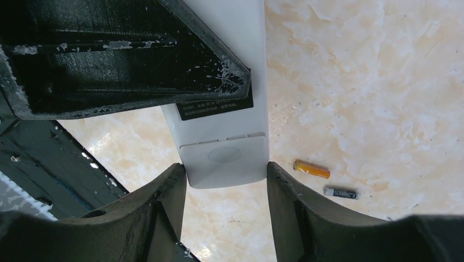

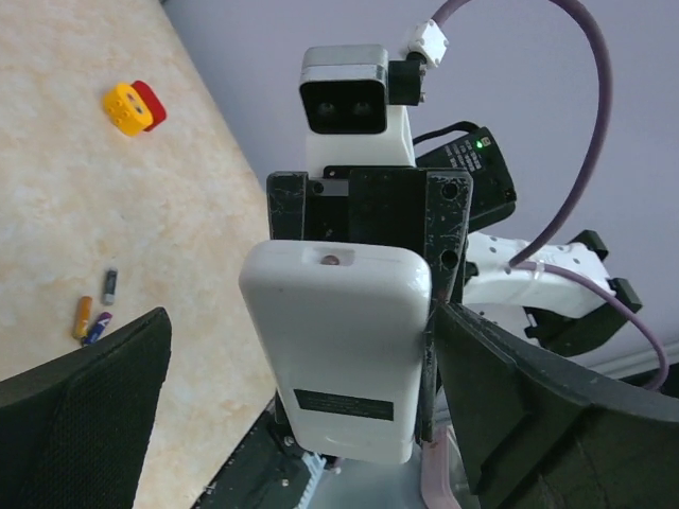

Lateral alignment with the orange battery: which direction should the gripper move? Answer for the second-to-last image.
right
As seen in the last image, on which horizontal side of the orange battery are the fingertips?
right
